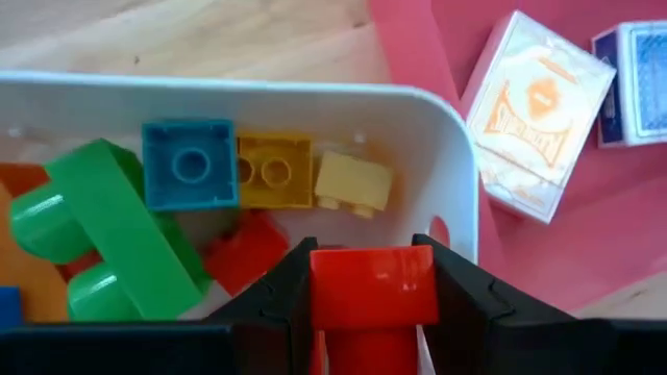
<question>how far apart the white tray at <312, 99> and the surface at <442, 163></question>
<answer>2.0 inches.</answer>
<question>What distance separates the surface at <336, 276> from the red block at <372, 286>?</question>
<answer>0.3 inches.</answer>
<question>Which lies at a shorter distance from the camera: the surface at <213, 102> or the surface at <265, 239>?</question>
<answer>The surface at <213, 102>.</answer>
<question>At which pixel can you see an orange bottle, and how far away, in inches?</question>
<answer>Orange bottle not found.</answer>
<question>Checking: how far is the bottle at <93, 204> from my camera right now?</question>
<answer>Not in the image.</answer>
